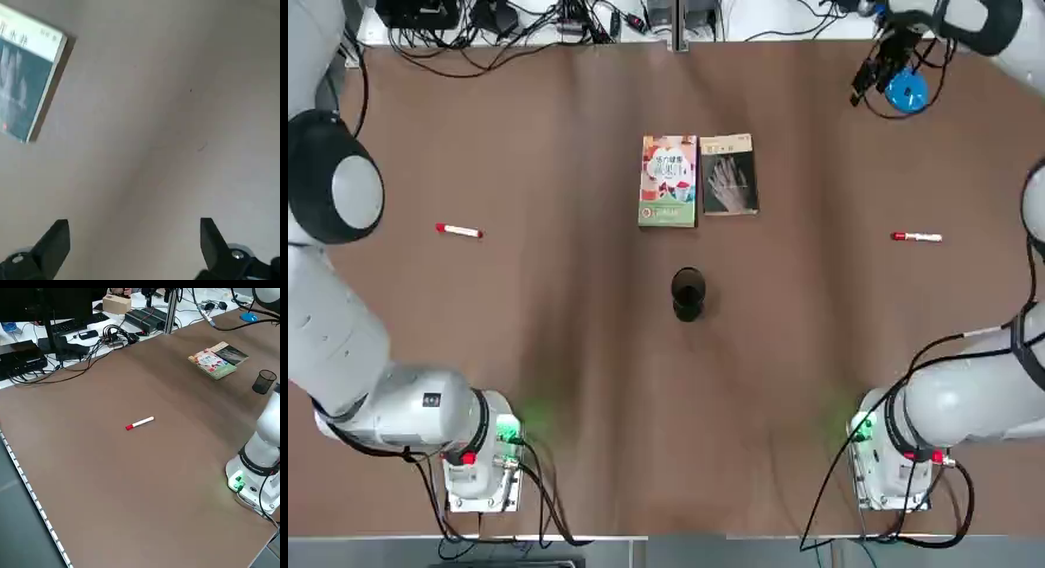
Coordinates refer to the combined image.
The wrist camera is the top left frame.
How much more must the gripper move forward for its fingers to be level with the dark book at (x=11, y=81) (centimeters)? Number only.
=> 27.6
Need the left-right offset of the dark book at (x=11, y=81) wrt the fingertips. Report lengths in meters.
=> left by 0.247
